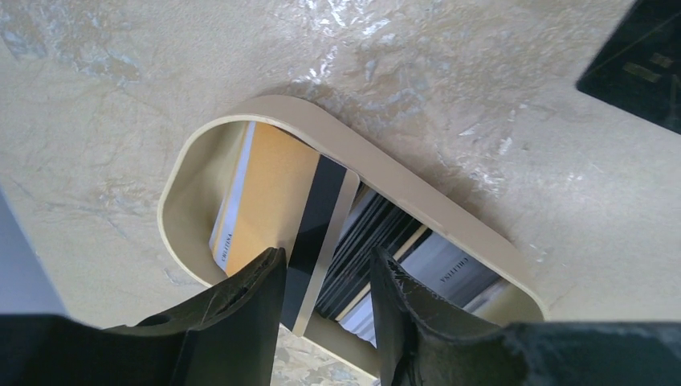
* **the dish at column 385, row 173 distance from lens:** 6 inches.
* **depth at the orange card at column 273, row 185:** 6 inches.
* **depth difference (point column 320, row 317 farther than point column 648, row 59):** 2 inches.
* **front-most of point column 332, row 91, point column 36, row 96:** Point column 332, row 91.
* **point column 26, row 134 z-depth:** 8 inches.
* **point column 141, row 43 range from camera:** 6 inches.
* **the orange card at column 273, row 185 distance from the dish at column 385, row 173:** 2 inches.
